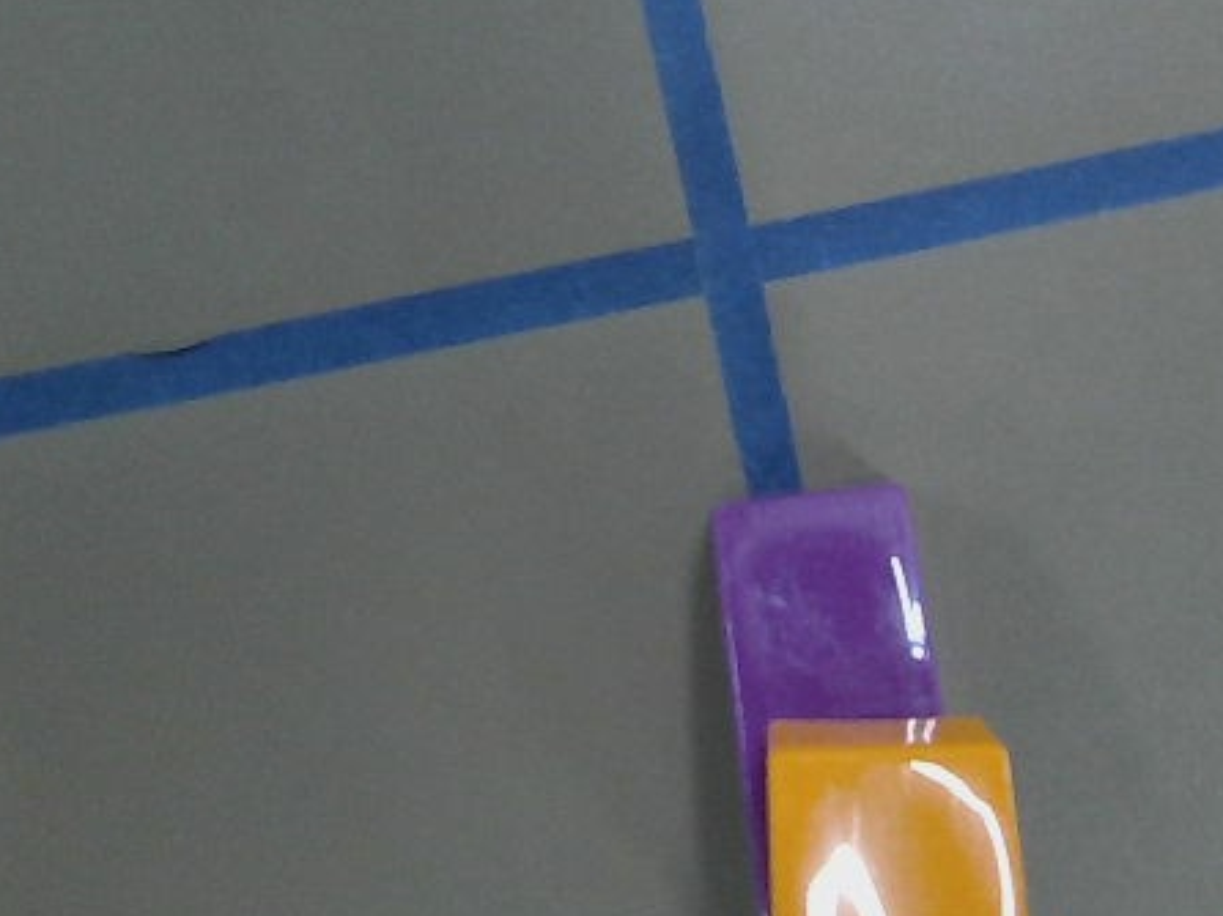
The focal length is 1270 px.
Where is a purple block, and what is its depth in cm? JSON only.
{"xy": [815, 569], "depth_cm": 19.7}
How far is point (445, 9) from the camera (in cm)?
21.6
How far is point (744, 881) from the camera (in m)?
0.221
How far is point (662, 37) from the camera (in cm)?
21.7
